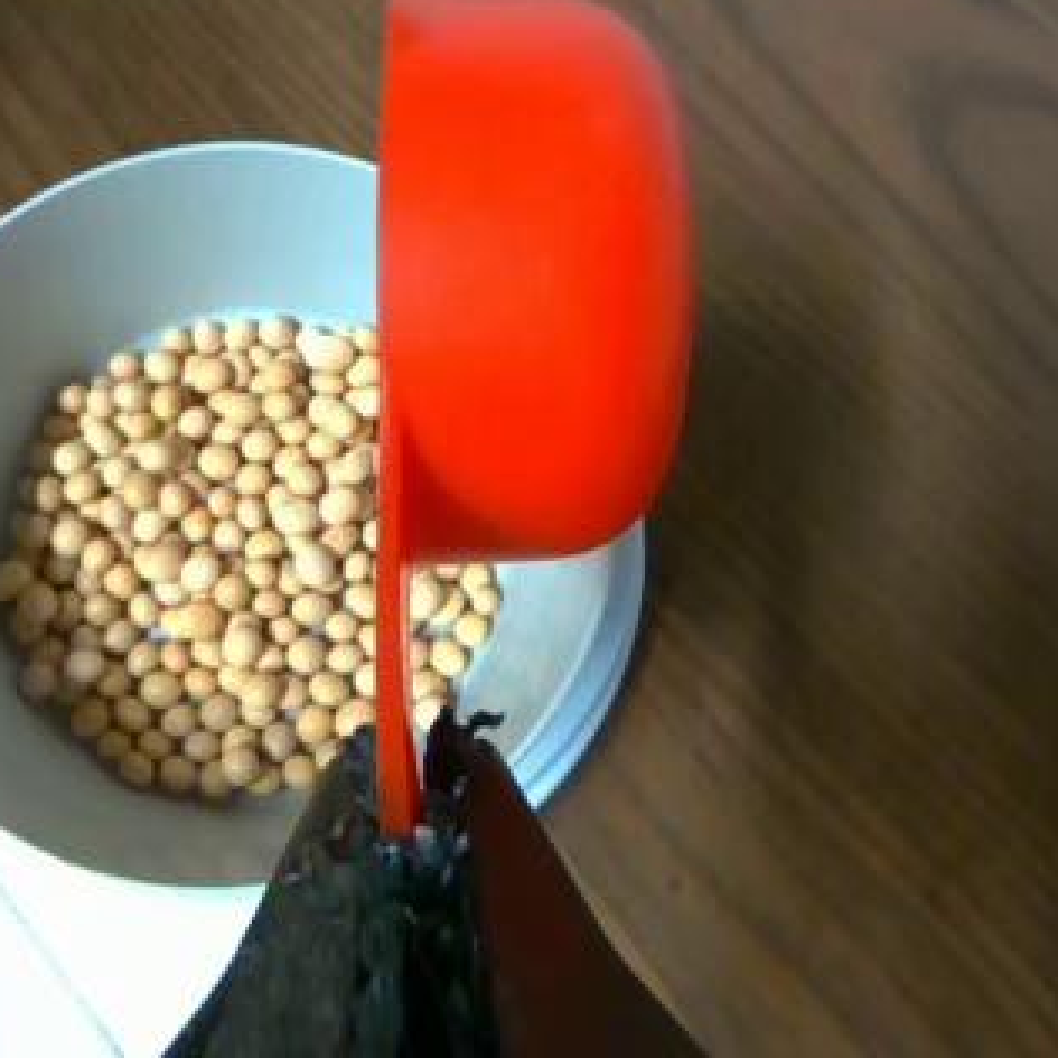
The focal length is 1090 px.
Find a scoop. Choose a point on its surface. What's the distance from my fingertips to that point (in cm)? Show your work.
Where the fingertips would meet: at (379, 847), depth ≈ 9.5 cm
Scoop: at (532, 146), depth ≈ 9.9 cm
Ahead = object depth - fingertip depth = 9.9 - 9.5 = 0.4 cm
Right of the fingertips ≈ 1.4 cm
Down from the fingertips ≈ -6.2 cm
Straight-line distance = √(ahead² + right² + down²) = √(0.4² + 1.4² + (-6.2)²) = 6.4 cm
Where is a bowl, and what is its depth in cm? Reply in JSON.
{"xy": [216, 230], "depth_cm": 20.0}
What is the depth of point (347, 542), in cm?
20.2
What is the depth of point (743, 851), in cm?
23.1
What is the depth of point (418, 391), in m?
0.097
